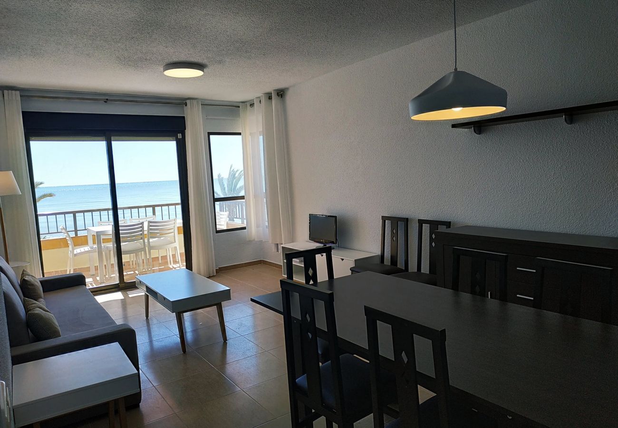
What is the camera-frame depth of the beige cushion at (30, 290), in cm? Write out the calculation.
Edges: (23, 270), (44, 305)
Physical size parallel to the image plane ≈ 33.9 cm
Size in the image = √((44 - 23)² + (305 - 270)²) = 41 px
Focal length ≈ 420 px
Distance from the camera = focal length · physical size / size in the image = 420 · 33.9 / 41 = 347.3 cm
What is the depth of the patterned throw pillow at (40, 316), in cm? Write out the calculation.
Edges: (29, 298), (43, 340)
Physical size parallel to the image plane ≈ 27.5 cm
Size in the image = √((43 - 29)² + (340 - 298)²) = 44 px
Distance from the camera = focal length · physical size / size in the image = 420 · 27.5 / 44 = 262.5 cm
